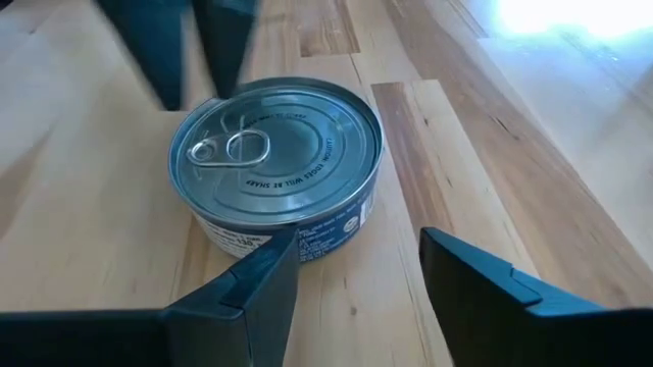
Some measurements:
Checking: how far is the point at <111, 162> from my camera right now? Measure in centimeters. 17.1 centimeters
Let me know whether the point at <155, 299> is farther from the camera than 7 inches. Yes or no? no
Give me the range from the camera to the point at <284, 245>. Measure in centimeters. 8.9 centimeters
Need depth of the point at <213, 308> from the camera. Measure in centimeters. 5.8 centimeters
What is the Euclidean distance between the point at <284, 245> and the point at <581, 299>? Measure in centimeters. 6.6 centimeters
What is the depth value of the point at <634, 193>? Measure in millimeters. 150 millimeters
